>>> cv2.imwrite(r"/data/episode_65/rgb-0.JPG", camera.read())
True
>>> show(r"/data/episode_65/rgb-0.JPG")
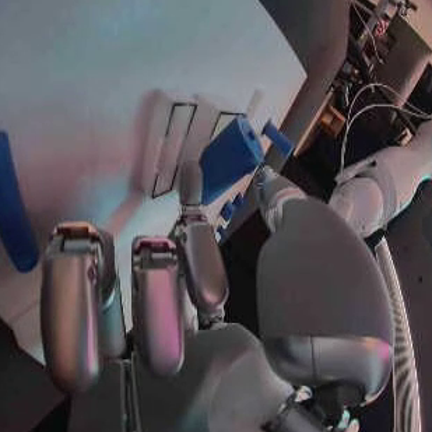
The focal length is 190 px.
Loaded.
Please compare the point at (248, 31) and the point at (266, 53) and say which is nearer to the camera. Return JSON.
{"value": "point at (248, 31)"}
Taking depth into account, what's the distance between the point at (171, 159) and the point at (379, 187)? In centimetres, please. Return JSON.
{"value_cm": 35.4}
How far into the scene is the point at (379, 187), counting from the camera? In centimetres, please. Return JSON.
{"value_cm": 26.1}
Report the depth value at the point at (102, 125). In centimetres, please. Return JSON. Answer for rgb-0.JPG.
{"value_cm": 7.6}
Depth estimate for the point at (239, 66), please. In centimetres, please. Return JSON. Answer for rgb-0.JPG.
{"value_cm": 12.4}
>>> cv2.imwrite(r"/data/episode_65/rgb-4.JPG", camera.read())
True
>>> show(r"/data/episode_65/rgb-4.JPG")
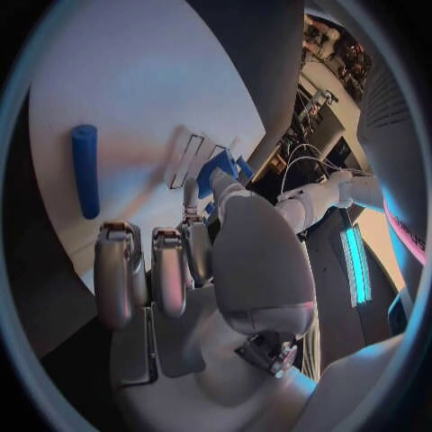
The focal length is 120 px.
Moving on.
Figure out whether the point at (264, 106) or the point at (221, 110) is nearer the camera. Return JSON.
{"value": "point at (221, 110)"}
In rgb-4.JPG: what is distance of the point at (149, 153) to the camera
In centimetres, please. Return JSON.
{"value_cm": 8.9}
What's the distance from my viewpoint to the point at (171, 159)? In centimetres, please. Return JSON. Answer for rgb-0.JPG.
{"value_cm": 11.9}
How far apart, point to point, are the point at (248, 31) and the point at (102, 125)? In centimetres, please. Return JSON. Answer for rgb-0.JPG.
{"value_cm": 10.6}
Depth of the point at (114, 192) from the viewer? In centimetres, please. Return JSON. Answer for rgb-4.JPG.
{"value_cm": 8.2}
